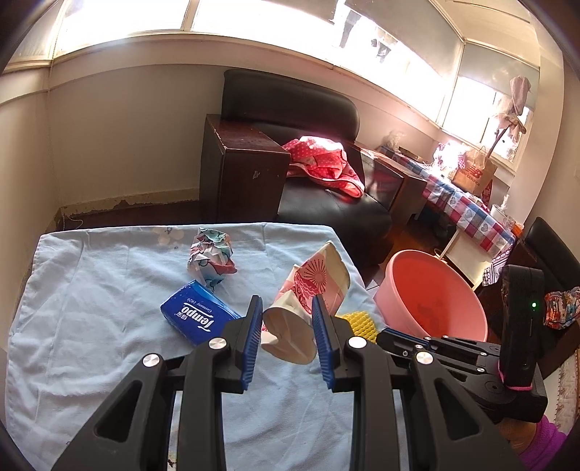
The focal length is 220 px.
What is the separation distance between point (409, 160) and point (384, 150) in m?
0.26

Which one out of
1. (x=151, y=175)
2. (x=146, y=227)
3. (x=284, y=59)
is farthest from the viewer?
(x=151, y=175)

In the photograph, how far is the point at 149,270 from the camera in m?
0.25

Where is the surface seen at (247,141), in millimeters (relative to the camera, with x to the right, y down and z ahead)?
(-119, -306, 593)

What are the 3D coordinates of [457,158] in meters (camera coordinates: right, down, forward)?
(1.315, -0.682, 1.260)

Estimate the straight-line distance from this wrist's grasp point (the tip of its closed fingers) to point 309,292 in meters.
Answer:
0.02

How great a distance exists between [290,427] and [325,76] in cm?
147.5

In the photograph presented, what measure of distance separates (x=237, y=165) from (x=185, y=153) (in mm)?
755

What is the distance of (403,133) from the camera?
63.96 inches

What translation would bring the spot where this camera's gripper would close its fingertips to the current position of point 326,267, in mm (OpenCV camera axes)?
(30, -19, 40)

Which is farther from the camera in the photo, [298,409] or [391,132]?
[391,132]

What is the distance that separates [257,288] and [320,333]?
0.20m

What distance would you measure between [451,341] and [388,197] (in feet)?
2.82

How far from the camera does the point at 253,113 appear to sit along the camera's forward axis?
897 mm

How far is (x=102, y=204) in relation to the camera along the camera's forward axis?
97.0cm

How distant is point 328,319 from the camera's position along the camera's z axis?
0.313 feet

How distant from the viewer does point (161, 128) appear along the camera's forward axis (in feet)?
2.93

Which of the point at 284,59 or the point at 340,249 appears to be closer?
the point at 340,249

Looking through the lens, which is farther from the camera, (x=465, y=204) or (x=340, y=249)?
(x=465, y=204)

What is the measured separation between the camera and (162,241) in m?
0.29

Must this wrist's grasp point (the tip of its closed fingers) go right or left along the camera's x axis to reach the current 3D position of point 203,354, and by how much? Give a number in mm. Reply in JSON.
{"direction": "left", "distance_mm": 29}

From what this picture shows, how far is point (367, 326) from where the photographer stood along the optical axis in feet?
0.76

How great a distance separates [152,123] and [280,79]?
0.69 meters

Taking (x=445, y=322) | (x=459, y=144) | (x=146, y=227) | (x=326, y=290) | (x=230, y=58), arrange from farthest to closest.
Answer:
(x=459, y=144), (x=230, y=58), (x=445, y=322), (x=146, y=227), (x=326, y=290)

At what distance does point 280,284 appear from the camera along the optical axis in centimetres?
29.4

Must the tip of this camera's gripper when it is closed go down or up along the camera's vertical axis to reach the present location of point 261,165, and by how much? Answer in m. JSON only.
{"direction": "up", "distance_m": 0.244}

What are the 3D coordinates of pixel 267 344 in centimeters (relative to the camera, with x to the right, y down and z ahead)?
(-1.3, 6.3, 13.3)
